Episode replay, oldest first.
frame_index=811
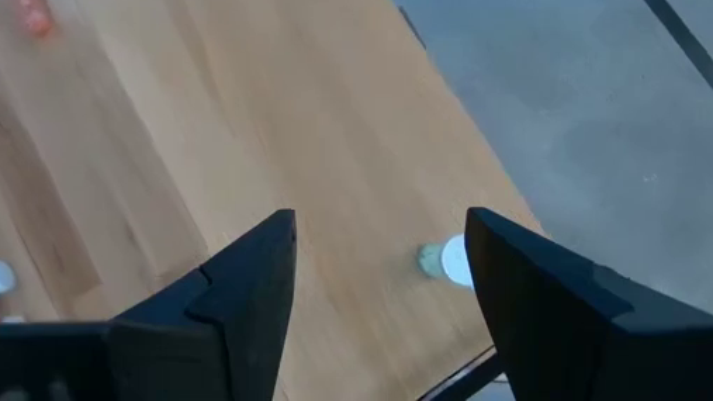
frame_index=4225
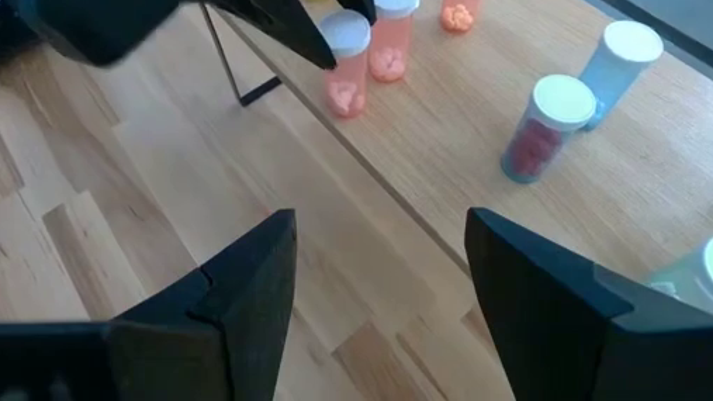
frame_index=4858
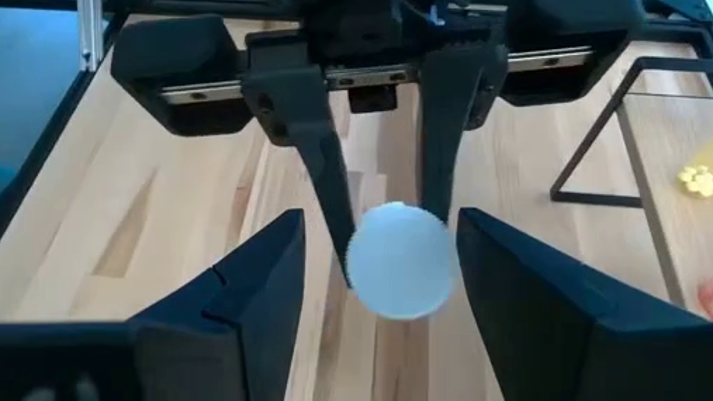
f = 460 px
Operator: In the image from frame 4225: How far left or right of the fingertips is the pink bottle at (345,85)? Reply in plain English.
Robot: Should be 0.4 inches to the left.
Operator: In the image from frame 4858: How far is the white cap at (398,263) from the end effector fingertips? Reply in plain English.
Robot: Around 1.1 inches to the white cap at (398,263).
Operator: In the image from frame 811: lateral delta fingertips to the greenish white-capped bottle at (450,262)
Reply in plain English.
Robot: For the greenish white-capped bottle at (450,262): 1.8 inches to the right.
